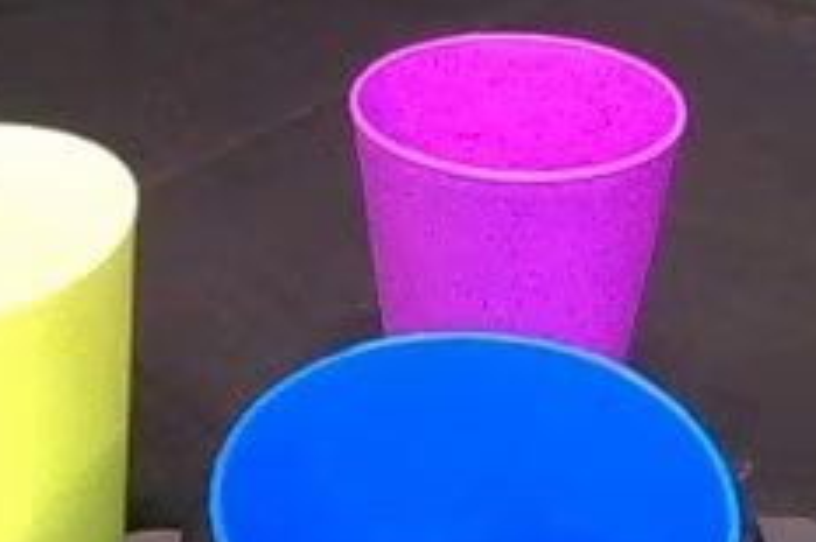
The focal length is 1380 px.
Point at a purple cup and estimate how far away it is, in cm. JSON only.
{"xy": [534, 176], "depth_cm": 24.1}
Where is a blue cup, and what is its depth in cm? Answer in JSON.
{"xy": [474, 533], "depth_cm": 20.6}
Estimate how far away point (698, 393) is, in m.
0.31
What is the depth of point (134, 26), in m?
0.50
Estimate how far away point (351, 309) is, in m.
0.34
